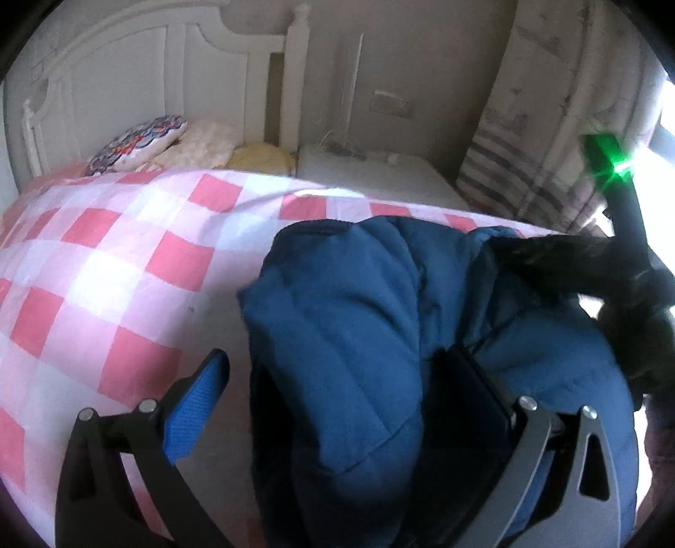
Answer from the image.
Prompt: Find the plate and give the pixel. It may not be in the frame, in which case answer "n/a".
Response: n/a

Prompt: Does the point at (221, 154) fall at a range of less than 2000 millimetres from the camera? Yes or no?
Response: yes

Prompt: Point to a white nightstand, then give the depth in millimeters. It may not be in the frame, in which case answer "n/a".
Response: (376, 173), 791 millimetres

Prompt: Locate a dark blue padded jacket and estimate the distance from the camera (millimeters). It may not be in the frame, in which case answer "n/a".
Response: (363, 329), 101 millimetres

